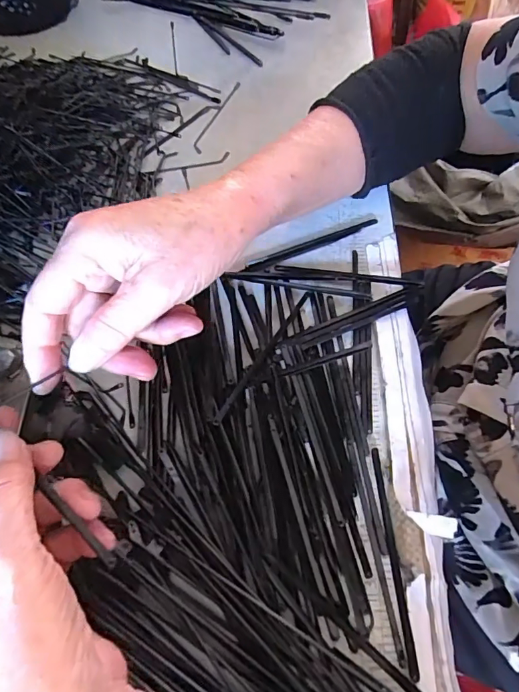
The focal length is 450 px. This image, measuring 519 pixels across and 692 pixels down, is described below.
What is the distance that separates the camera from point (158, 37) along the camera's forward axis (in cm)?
40.2

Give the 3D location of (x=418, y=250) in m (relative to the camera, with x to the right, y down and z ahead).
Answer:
(0.260, -0.160, 0.694)

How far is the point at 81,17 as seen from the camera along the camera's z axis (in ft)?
1.370

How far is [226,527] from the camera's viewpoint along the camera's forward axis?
249 mm

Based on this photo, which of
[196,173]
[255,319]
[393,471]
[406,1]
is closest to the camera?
[393,471]

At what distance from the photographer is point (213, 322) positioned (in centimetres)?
29.5

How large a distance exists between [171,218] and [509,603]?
34.6 centimetres

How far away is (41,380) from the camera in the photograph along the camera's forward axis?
0.753 feet

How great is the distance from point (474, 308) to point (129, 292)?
11.11 inches

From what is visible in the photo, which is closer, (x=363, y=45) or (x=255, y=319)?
(x=255, y=319)

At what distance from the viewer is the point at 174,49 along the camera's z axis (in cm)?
39.3

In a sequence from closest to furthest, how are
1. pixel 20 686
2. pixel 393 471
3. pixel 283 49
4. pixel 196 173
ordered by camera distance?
pixel 20 686 < pixel 393 471 < pixel 196 173 < pixel 283 49

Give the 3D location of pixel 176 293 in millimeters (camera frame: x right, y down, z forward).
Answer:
(-38, -27, 216)

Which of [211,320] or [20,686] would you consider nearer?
[20,686]

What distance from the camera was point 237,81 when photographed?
372 mm

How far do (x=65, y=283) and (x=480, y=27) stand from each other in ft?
0.999

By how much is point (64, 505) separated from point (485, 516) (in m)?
0.272

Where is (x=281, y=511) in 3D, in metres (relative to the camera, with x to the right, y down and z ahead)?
(0.013, 0.083, 0.252)

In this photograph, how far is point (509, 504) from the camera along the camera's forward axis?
284mm

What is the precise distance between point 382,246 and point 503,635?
0.274 m

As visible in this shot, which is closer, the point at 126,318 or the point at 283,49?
the point at 126,318

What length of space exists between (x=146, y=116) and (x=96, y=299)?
212mm

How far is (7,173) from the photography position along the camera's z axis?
31.1 centimetres
